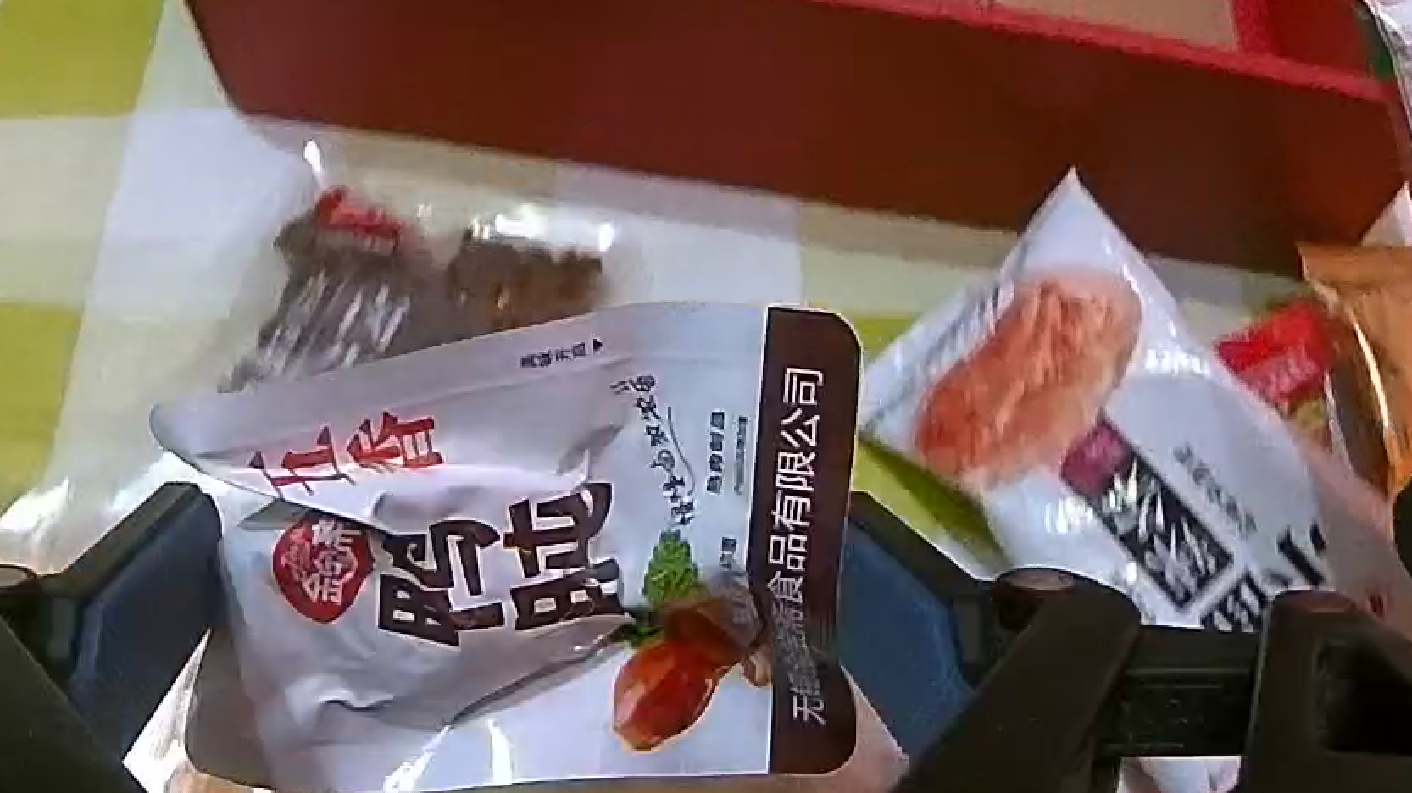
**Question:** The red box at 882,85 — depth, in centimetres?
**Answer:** 24.9

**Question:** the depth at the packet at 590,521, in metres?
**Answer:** 0.137

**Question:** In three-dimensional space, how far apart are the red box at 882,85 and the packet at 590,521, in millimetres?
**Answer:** 144

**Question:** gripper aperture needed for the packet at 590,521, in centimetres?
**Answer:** 6.9

